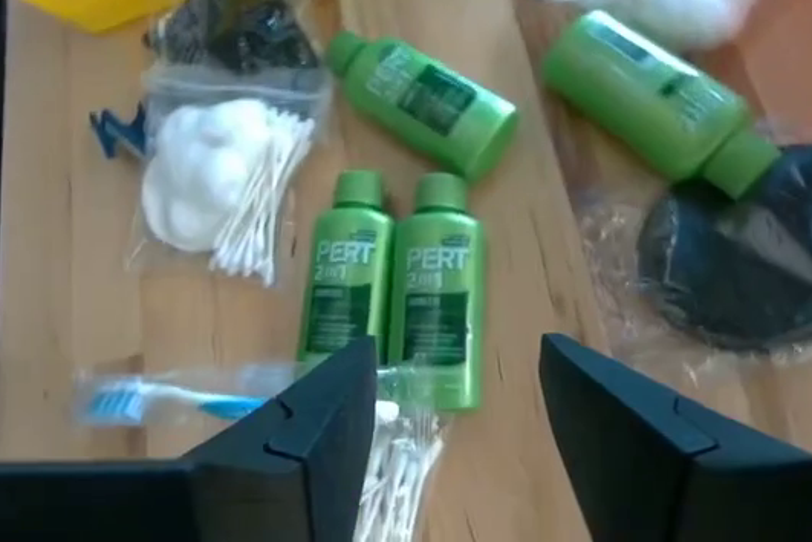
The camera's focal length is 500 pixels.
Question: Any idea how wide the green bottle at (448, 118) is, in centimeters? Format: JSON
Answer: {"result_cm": 3.7}

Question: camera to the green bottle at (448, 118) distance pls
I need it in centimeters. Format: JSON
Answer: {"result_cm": 21.3}

